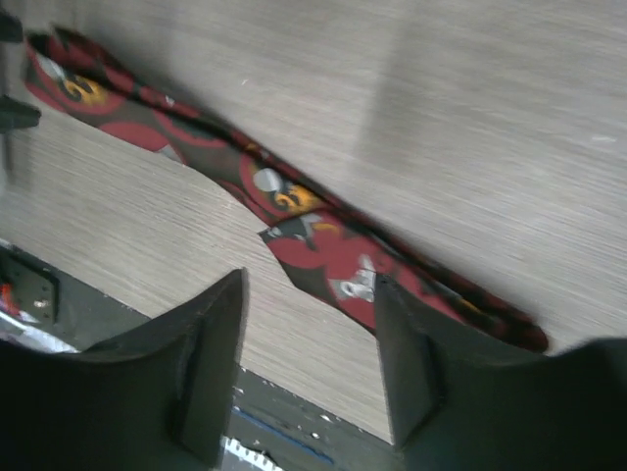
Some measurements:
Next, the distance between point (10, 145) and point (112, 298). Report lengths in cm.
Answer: It's about 17.6 centimetres.
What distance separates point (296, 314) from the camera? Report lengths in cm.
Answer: Estimated at 32.4 centimetres.
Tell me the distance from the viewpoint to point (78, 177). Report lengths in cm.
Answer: 35.0 centimetres from the camera.
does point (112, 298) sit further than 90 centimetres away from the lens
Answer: no
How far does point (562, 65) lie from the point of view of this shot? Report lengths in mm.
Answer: 202 millimetres from the camera.
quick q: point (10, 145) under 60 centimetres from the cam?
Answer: yes
